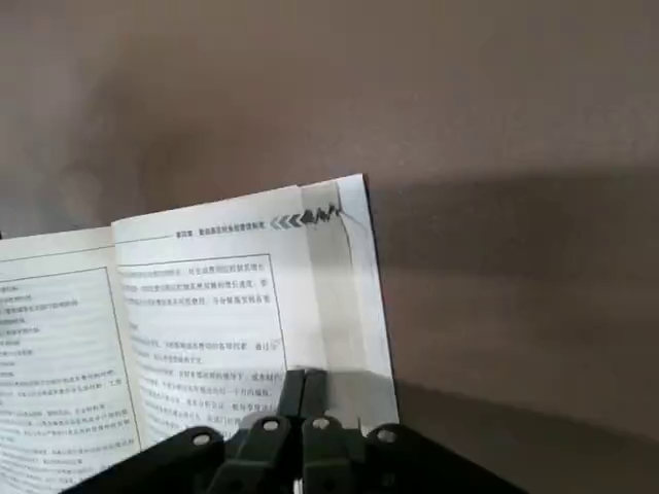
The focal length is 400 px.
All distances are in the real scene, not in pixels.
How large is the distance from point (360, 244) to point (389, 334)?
0.034 m

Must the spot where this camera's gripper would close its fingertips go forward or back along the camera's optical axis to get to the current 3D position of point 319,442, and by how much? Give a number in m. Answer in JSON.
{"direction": "back", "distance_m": 0.055}

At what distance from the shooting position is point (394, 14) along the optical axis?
127mm

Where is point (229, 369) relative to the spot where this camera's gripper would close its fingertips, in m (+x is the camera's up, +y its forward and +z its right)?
(0.002, 0.015, -0.035)

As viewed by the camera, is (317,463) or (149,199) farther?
(149,199)

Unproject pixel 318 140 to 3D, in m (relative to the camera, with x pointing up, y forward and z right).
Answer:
(0.042, 0.153, -0.005)

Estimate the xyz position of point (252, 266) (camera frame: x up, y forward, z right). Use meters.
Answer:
(-0.007, 0.163, -0.032)

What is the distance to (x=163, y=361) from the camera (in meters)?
0.189

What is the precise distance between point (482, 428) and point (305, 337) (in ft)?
0.228

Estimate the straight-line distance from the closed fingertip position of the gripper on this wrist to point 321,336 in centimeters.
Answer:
2.2

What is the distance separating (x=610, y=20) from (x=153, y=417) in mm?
233

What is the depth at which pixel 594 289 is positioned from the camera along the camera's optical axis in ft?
0.340

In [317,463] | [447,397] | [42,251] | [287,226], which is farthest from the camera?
[42,251]

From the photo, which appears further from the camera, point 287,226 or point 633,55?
point 287,226

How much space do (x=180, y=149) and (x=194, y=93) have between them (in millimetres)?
30

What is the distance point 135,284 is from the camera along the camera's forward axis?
194mm

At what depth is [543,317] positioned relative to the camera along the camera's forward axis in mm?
112

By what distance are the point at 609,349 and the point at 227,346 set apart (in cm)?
13.6

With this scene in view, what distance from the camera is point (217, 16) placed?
7.02 inches

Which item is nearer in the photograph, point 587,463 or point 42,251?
point 587,463

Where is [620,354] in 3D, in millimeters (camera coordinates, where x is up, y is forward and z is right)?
(-27, 102, 75)

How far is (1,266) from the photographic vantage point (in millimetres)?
202

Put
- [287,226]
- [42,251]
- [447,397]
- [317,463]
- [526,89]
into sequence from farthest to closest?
[42,251]
[287,226]
[447,397]
[526,89]
[317,463]

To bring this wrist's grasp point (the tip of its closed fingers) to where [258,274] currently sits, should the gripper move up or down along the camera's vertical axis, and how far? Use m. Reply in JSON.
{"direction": "up", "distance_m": 0.044}

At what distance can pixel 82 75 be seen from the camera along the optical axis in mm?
263

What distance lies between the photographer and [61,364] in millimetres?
206
